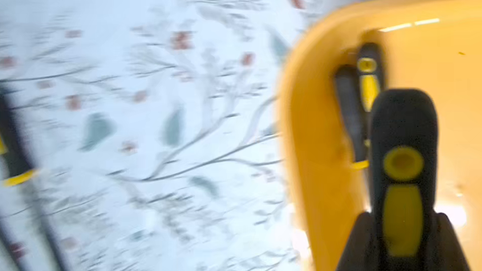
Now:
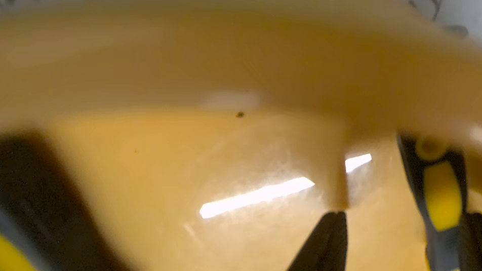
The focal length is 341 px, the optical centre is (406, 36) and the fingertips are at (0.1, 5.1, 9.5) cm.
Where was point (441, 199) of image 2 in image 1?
out of view
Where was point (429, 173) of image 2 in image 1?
out of view
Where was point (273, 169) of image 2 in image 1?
[468, 85]
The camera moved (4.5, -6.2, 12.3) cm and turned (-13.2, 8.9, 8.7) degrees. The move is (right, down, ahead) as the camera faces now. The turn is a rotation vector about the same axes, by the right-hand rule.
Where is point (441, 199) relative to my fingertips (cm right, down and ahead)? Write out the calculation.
Same point in image 1: out of view, so can't triangulate
Estimated depth ≈ 8.7 cm
Right of the camera ≈ 0.9 cm
Down from the camera ≈ 3.9 cm
From the fingertips = (right, down, depth) − fingertips = (0.9, 3.9, 8.7) − (0.1, 5.1, 9.5) = (0.8, -1.2, -0.8) cm
Between the fingers? maybe
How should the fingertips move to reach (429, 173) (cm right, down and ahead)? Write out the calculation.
Same point in image 1: out of view, so can't triangulate
Estimated depth ≈ 8.6 cm
Right of the camera ≈ 0.6 cm
Down from the camera ≈ 3.2 cm
From the fingertips = (right, down, depth) − fingertips = (0.6, 3.2, 8.6) − (0.1, 5.1, 9.5) = (0.5, -1.9, -0.9) cm
Between the fingers? no
